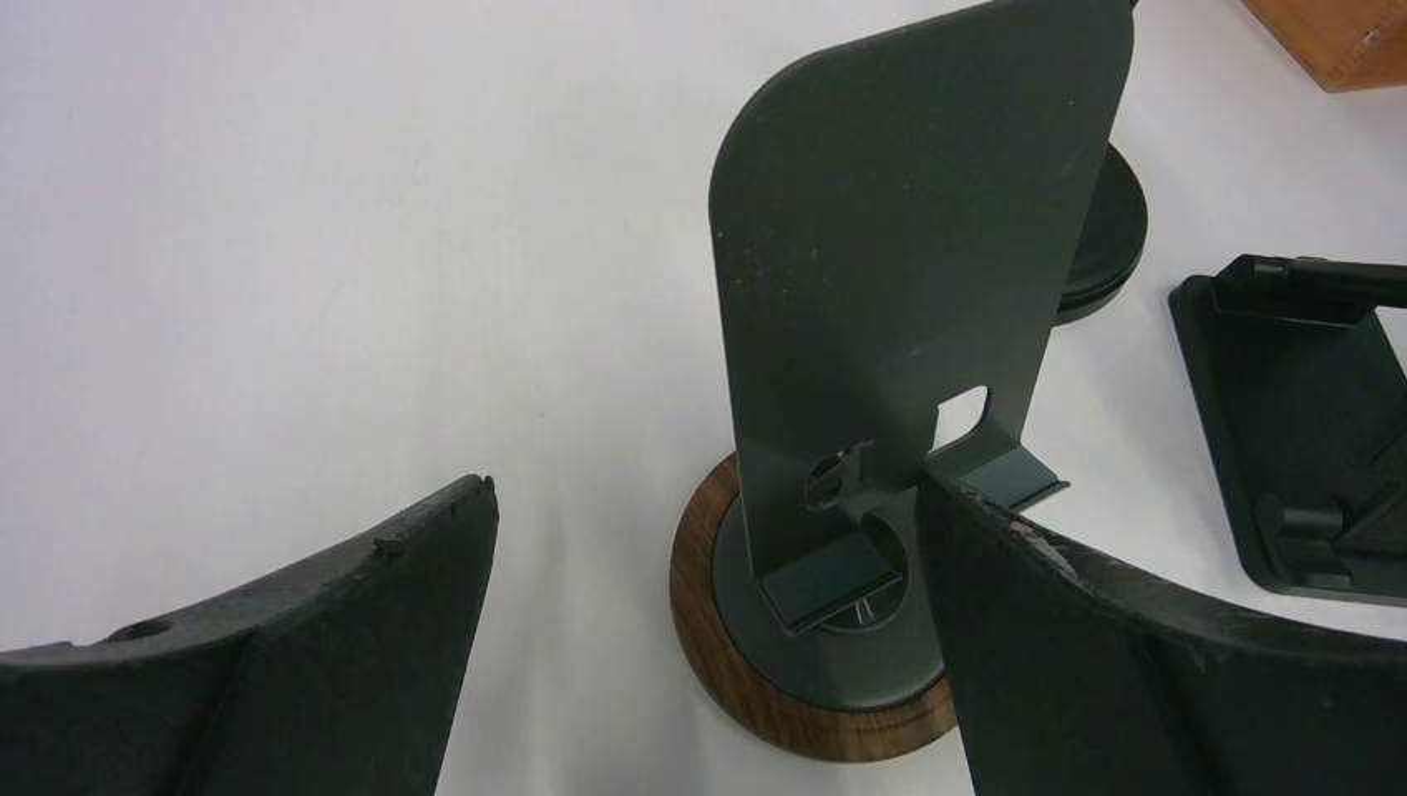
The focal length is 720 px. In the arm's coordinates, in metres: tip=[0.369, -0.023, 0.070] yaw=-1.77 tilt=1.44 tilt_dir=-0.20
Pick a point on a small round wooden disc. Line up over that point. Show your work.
Small round wooden disc: pixel (823, 733)
Where the gripper would land: (705, 489)
Gap right in the picture: about 0.030 m
Gap up in the picture: about -0.040 m
Picture right, in the arm's axes = (cos(yaw), sin(yaw)) = (cos(-1.77), sin(-1.77)) = (-0.198, -0.980)
Picture up, in the arm's axes = (-sin(yaw), cos(yaw)) = (0.980, -0.198)
Move = gap right * picture right + gap up * picture up = 0.030 * (-0.198, -0.980) + (-0.040) * (0.980, -0.198) = (-0.045, -0.021) m
Goal = tip + move = (0.369, -0.023) + (-0.045, -0.021) = (0.324, -0.044) m
Length of the move = sqrt((-0.045)^2 + (-0.021)^2) = 0.050 m
Lined up before the move (within 0.02 m)? 0.050 >= 0.02, so no
